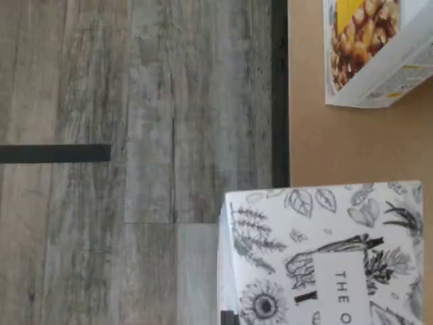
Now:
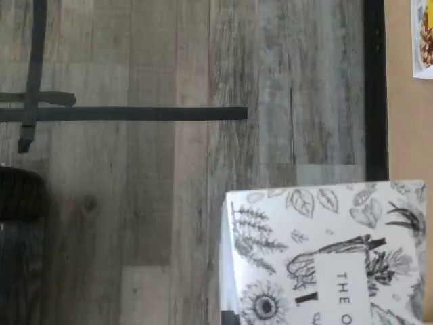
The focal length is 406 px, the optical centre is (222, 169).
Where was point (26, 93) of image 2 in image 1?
out of view
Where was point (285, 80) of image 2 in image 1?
[166, 107]
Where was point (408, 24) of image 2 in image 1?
[319, 30]
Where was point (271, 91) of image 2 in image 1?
[146, 123]
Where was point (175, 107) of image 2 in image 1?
[8, 145]
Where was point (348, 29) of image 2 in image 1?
[253, 41]
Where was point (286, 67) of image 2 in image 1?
[167, 90]
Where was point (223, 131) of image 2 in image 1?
[74, 178]
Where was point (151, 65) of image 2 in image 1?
out of view
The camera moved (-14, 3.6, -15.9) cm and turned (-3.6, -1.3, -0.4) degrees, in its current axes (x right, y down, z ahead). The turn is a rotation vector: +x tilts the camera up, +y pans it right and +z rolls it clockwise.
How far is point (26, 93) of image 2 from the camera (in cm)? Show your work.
In image 1: out of view, so can't triangulate
Estimated depth: about 56.4 cm
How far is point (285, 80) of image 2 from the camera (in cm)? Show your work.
In image 1: (166, 107)
Lens distortion: small
Without the rotation = (166, 107) rotated by (3.6, 1.3, 0.4) degrees = (175, 80)
Shift in x = 175 - 285 = -110 px
Pixels from centre = 175 - 222 = -47 px
Depth = (focal length * move right - pixels from centre * move ahead) / shift = (406 * (-14) - (-47) * (-15.9)) / (-110) = (-5684 - 747.3) / (-110) = -6431.3 / (-110) = 58.5 cm
